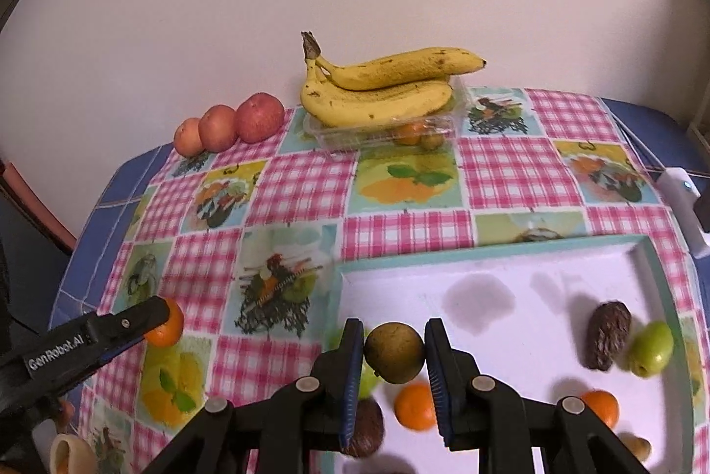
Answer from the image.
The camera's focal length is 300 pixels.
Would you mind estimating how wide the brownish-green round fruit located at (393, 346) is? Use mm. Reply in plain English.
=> Best guess: 25 mm.
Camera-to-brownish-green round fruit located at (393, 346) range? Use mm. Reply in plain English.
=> Close to 107 mm.
